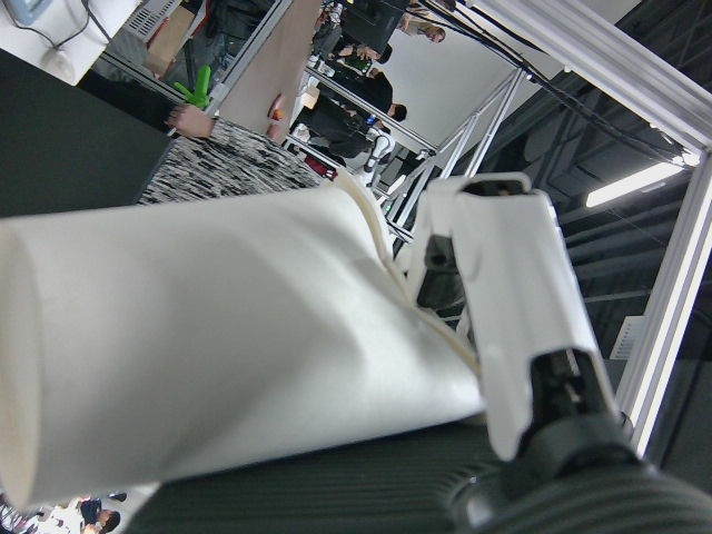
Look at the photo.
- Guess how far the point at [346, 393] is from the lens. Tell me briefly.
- I'd estimate 188 millimeters.
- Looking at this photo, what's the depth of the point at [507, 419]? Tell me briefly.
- It's 111 millimeters away.
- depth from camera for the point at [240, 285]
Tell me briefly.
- Its depth is about 193 millimeters.
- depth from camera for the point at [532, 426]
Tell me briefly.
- It's 107 millimeters away.
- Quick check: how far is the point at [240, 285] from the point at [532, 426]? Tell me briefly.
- About 120 millimeters.
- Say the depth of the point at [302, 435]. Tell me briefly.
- Maybe 147 millimeters.
